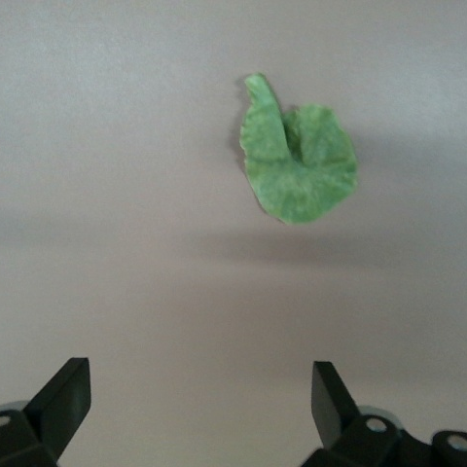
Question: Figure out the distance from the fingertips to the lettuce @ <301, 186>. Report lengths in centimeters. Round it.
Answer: Around 25 cm to the lettuce @ <301, 186>.

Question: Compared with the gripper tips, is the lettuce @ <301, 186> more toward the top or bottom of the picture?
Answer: The lettuce @ <301, 186> is nearer the top of the picture than the gripper tips.

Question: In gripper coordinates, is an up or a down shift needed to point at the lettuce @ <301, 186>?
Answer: It's up.

